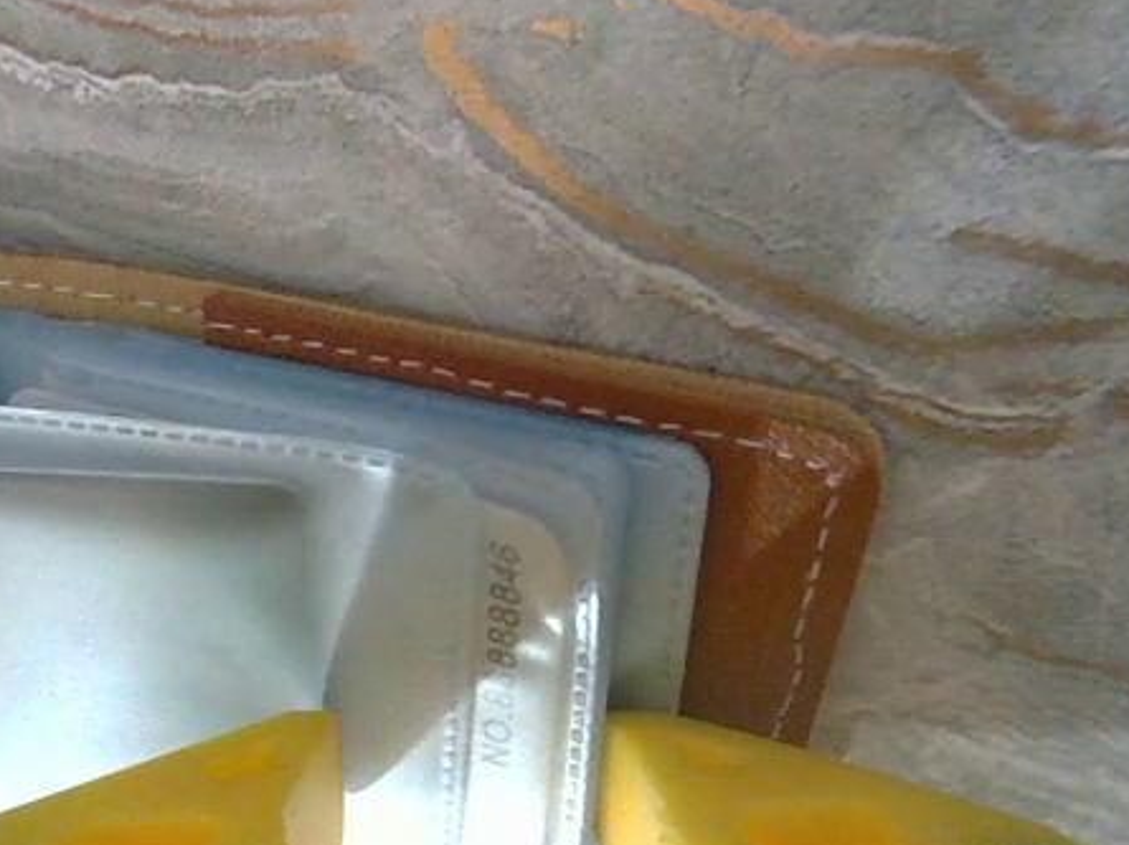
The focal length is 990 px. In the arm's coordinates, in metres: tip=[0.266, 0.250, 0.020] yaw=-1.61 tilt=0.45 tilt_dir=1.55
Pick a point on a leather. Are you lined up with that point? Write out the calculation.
Leather: pixel (795, 463)
Where the gripper would land: (478, 751)
Offset right in the picture ≈ 0.024 m
Offset up in the picture ≈ 0.033 m
Picture right, in the arm's axes = (cos(yaw), sin(yaw)) = (cos(-1.61), sin(-1.61)) = (-0.039, -0.999)
Picture up, in the arm's axes = (-sin(yaw), cos(yaw)) = (0.999, -0.039)
Move = offset right × picture right + offset up × picture up = 0.024 × (-0.039, -0.999) + 0.033 × (0.999, -0.039) = (0.032, -0.025) m
Goal = tip + move = (0.266, 0.250) + (0.032, -0.025) = (0.298, 0.225) m
Distance to move = √(0.032² + (-0.025)²) = 0.041 m
Lined up (within 0.02 m)? 0.041 ≥ 0.02, so no
